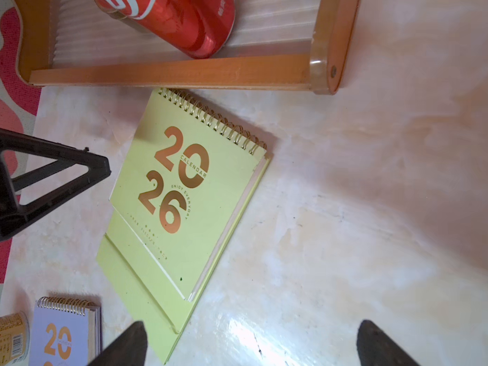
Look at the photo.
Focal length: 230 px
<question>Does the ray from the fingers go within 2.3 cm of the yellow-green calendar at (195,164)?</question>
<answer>no</answer>
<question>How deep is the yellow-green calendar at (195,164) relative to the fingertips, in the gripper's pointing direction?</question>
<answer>about 13.6 cm</answer>
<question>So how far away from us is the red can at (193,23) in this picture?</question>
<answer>about 18.0 cm</answer>
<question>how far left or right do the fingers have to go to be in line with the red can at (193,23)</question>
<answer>4.5 cm left</answer>
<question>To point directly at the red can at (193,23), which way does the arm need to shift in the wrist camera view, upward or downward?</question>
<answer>up</answer>
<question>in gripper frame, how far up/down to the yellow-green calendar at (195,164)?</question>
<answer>2.4 cm up</answer>
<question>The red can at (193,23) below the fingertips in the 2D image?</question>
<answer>no</answer>
